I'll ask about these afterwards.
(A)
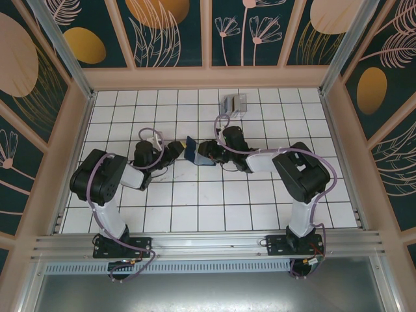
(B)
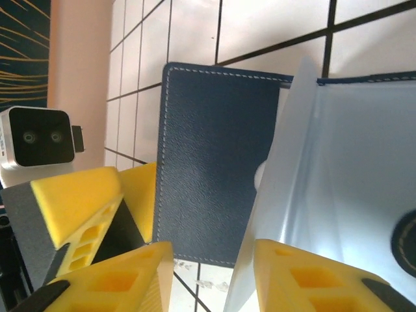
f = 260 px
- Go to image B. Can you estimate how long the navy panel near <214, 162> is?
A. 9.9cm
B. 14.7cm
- A
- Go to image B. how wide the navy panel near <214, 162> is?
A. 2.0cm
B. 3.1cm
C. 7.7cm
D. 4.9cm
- D
